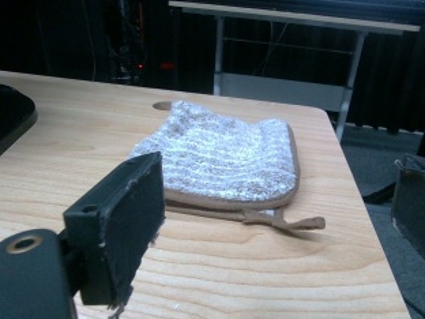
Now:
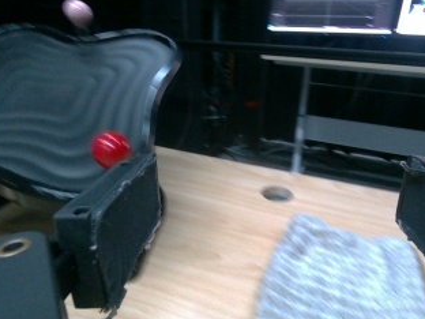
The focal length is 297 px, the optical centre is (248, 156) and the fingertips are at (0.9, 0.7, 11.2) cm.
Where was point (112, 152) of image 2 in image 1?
out of view
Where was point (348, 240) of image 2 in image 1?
[227, 121]
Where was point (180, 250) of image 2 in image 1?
[47, 145]
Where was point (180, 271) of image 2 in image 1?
[43, 160]
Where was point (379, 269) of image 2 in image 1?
[254, 141]
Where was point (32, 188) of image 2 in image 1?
out of view
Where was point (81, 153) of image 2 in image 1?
out of view
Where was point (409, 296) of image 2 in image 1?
[273, 148]
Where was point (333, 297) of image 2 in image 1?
[204, 159]
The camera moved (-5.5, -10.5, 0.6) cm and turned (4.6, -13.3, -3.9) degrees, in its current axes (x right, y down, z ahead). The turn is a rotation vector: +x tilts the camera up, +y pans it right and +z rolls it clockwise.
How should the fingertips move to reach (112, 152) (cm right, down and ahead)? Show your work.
Match in image 1: out of view, so can't triangulate
Depth by eye: about 24.5 cm
Right of the camera = (x - centre x) * depth / focal length = (112 - 248) * 24.5 / 297 = -11.2 cm
Down from the camera = (y - centre y) * depth / focal length = (152 - 156) * 24.5 / 297 = -0.3 cm
Offset = (right, down, depth) - fingertips = (-11.2, -0.3, 24.5) - (0.9, 0.7, 11.2) = (-12.1, -1.0, 13.3) cm
Would the fingertips close on that exact spot? no
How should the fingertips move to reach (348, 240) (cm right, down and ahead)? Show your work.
Match in image 1: (227, 121)
Lens distortion: small
Corrected for the turn = (227, 121) rotated by (-4.6, 13.3, 3.9) degrees = (298, 146)
Disparity in y = 146 - 240 = -94 px
Pixels from centre = 146 - 156 = -10 px
Depth = (focal length * move down - pixels from centre * move ahead) / disparity = (297 * (-10.5) - (-10) * 0.6) / (-94) = (-3118.5 - (-6)) / (-94) = -3112.5 / (-94) = 33.1 cm
Right of the camera = (x - centre x) * depth / focal length = (348 - 248) * 33.1 / 297 = 11.1 cm
Down from the camera = (y - centre y) * depth / focal length = (240 - 156) * 33.1 / 297 = 9.4 cm
Offset = (right, down, depth) - fingertips = (11.1, 9.4, 33.1) - (0.9, 0.7, 11.2) = (10.2, 8.7, 21.9) cm
Would the fingertips close on that exact spot? no
